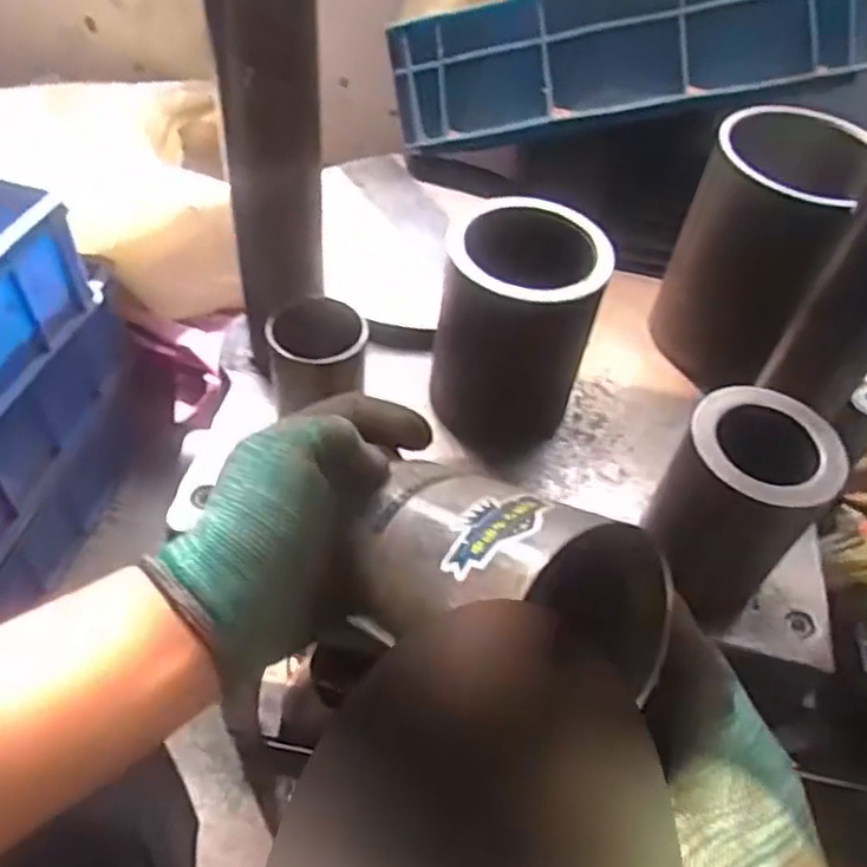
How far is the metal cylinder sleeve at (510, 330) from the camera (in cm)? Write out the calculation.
Edge pixels: (549, 200), (464, 448)
Actual size ≈ 19.3 cm
Size in pixels = √((549 − 464)² + (448 − 200)²) = 262 px
Focal length ≈ 780 px
Distance = focal length × actual size ÷ size in pixels = 780 × 19.3 ÷ 262 = 57.5 cm
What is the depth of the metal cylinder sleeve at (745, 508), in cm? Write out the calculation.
Edge pixels: (817, 413), (675, 588)
Actual size ≈ 14.6 cm
Size in pixels = √((817 − 675)² + (588 − 413)²) = 225 px
Distance = focal length × actual size ÷ size in pixels = 780 × 14.6 ÷ 225 = 50.6 cm
